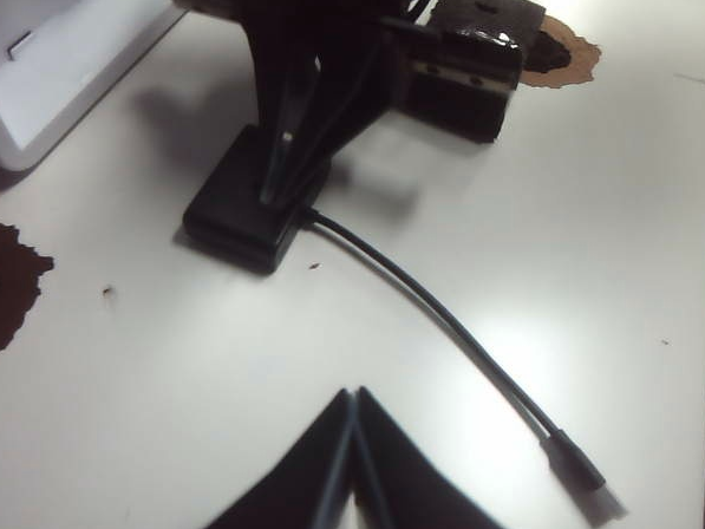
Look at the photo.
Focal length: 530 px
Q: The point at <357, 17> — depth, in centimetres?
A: About 21.1 cm.
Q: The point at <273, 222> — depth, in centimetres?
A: About 25.8 cm.
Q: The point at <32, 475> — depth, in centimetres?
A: About 21.6 cm.
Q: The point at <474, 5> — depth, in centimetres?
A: About 34.4 cm.
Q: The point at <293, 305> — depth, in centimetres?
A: About 26.0 cm.
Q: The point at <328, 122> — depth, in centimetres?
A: About 22.6 cm.
